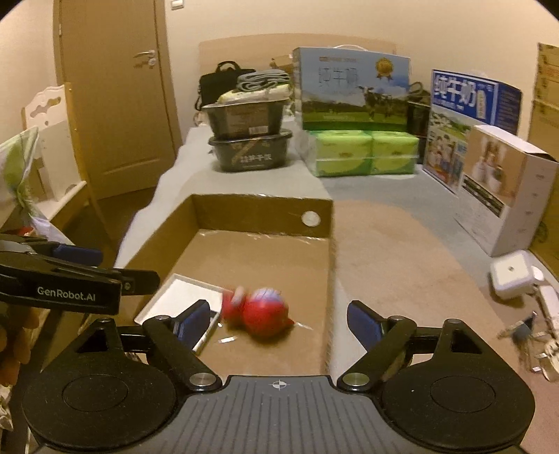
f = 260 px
> Roughly how far is the surface at (295, 47) from the surface at (478, 87) in the actual scene in metres?
Somewhere around 1.355 metres.
> How far do you reckon the surface at (449, 274) is from the surface at (147, 309) in metres?
roughly 0.391 metres
> How much distance separates the camera from the surface at (478, 87) in metres?
Its depth is about 0.328 metres.
> What's the depth of the surface at (137, 180) in this frame in metres?
The depth is 1.744 metres.
> In terms of distance from the camera, by what margin does the surface at (147, 75) exceed the surface at (176, 242) in metres?
The surface at (147, 75) is farther by 0.963 metres.
> Give me the range from the camera to the surface at (147, 309). Measure in metres.
About 0.272 metres.
